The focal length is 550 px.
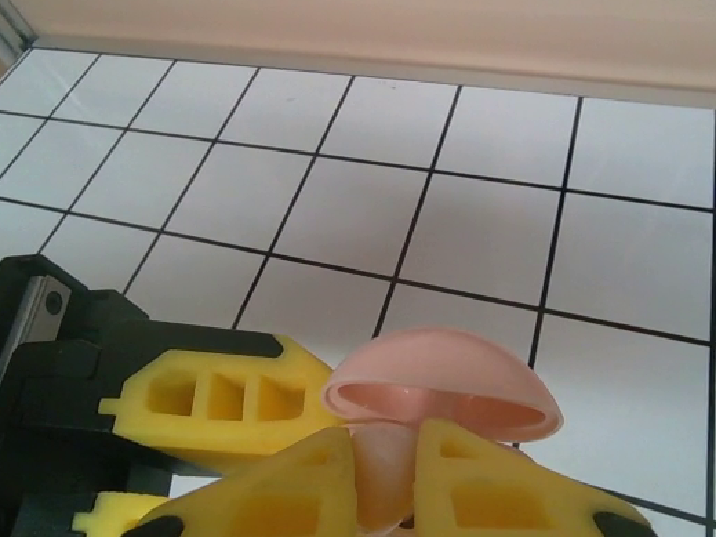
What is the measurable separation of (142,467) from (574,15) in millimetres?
443

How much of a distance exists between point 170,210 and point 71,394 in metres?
0.348

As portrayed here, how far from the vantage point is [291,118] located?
486 millimetres

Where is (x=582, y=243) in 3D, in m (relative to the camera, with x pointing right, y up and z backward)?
(0.154, 0.017, -0.368)

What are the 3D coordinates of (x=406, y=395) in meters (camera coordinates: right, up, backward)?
(0.010, -0.025, -0.108)

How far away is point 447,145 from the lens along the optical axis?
0.435 meters

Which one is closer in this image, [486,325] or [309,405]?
[309,405]

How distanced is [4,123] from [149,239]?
0.861ft

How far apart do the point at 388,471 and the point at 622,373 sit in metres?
0.280

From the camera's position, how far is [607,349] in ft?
1.075

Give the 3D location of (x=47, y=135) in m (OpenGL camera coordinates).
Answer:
(-0.306, 0.131, -0.538)

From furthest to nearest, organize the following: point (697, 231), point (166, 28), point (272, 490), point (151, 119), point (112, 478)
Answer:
1. point (166, 28)
2. point (151, 119)
3. point (697, 231)
4. point (112, 478)
5. point (272, 490)

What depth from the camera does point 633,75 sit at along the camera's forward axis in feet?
1.454

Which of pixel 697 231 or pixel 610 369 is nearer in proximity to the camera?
pixel 610 369

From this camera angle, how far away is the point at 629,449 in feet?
0.975

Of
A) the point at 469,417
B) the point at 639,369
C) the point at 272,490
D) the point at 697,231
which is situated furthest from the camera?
the point at 697,231

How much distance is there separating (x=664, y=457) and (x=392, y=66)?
38.5 centimetres

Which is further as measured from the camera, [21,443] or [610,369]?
[610,369]

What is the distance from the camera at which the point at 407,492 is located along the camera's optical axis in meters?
0.086

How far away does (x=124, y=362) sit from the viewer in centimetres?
12.7

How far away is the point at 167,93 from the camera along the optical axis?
0.539 m

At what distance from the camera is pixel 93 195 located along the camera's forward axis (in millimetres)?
482

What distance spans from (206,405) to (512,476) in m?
0.071
